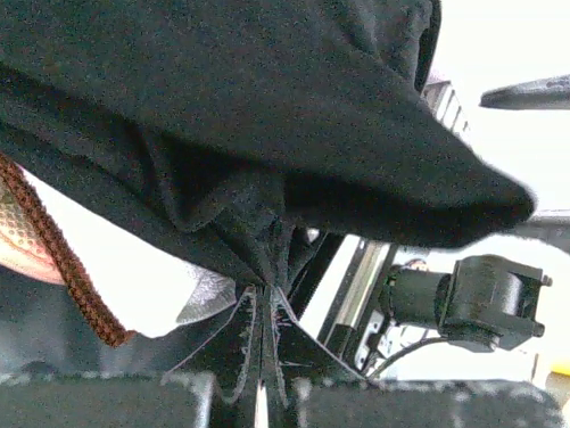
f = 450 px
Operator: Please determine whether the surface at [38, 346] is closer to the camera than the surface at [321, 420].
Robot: Nope.
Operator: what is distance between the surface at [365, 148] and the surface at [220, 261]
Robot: Somewhere around 6 centimetres.
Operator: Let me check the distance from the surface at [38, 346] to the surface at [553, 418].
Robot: Approximately 24 centimetres.
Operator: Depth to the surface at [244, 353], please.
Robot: Maybe 9 centimetres.
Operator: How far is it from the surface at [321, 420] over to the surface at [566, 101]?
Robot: My estimate is 14 centimetres.
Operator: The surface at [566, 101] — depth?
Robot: About 14 centimetres.
